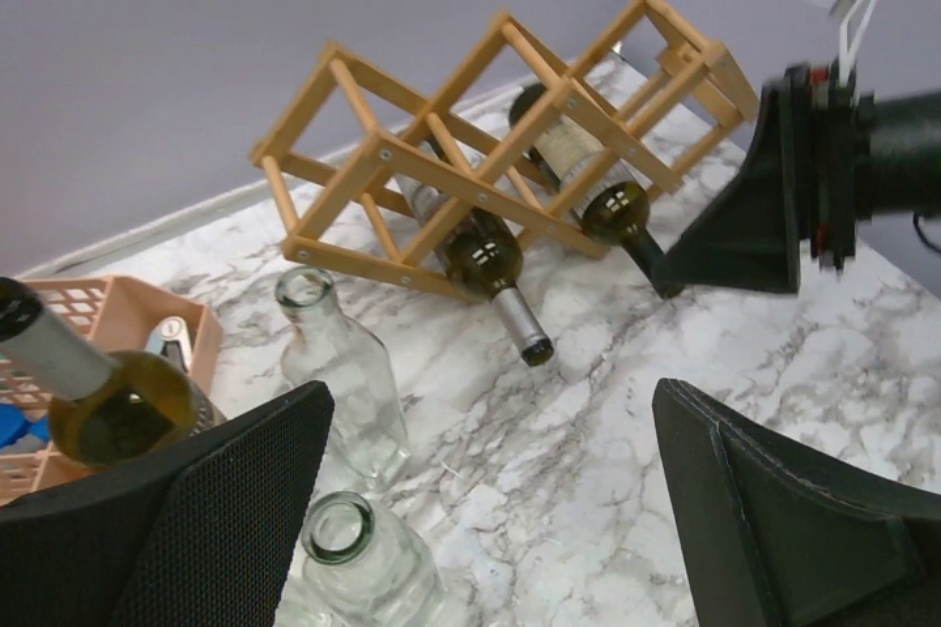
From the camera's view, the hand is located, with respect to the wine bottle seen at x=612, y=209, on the left.
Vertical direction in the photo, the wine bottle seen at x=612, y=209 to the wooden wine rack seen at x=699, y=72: up.
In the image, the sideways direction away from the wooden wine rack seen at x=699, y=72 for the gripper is left.
